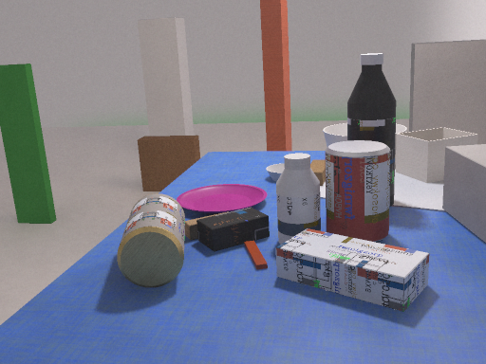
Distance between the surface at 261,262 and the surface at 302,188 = 95 mm
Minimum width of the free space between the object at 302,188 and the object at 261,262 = 30 mm
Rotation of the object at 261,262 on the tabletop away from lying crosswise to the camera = 79 degrees
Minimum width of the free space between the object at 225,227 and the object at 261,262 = 6 mm
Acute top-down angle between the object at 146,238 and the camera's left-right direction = 85 degrees
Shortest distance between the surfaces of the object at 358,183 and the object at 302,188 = 9 mm
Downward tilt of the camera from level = 16 degrees
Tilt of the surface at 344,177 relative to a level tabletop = 90 degrees
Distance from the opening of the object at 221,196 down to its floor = 9 mm
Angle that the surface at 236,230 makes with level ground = 90 degrees
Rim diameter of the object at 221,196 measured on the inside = 125 mm
